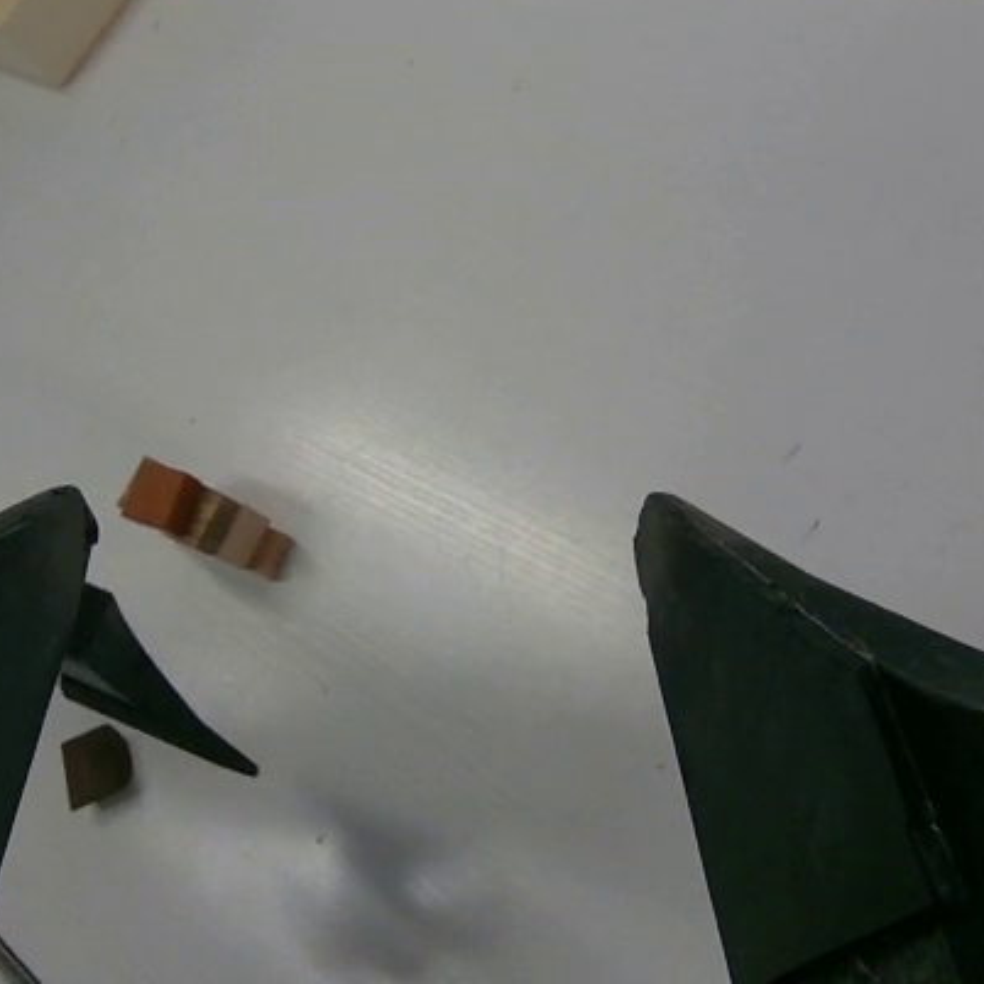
range to the block at (99, 764) from gripper tips: 40.8 cm
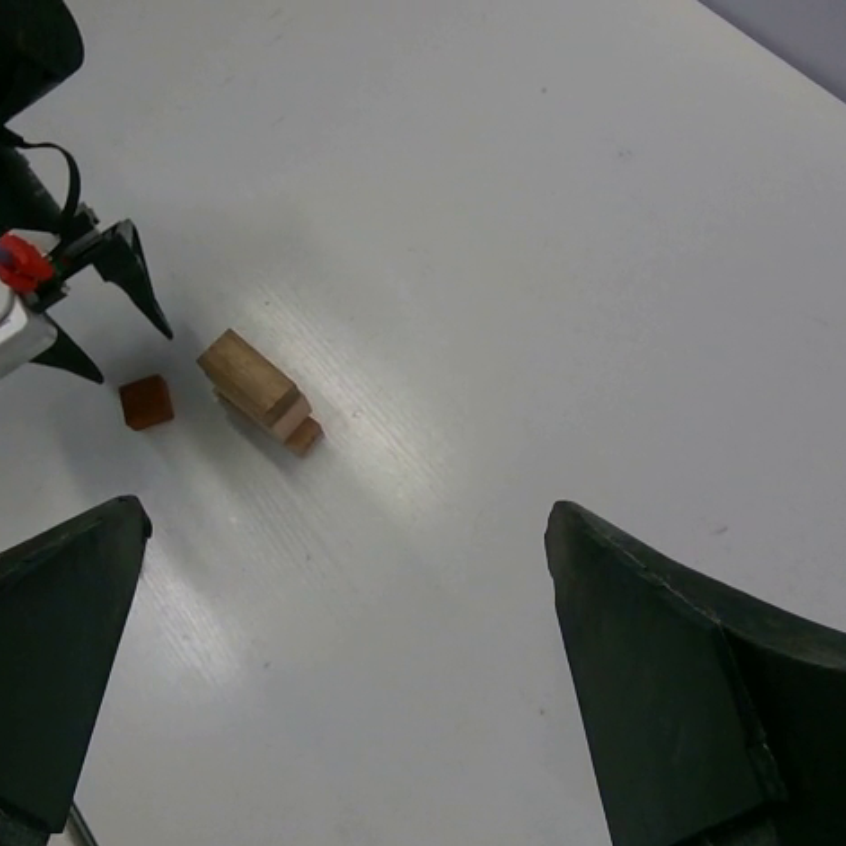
range to the block at (148, 408) from gripper tips: 35.9 cm
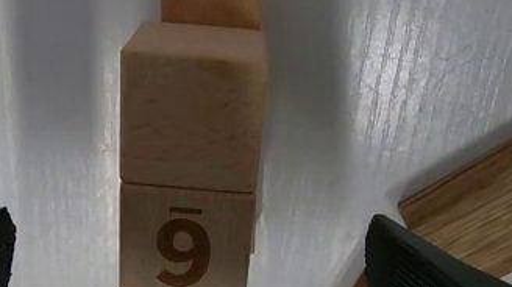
range to the tan numbered block at (183, 239) from gripper tips: 1.3 cm
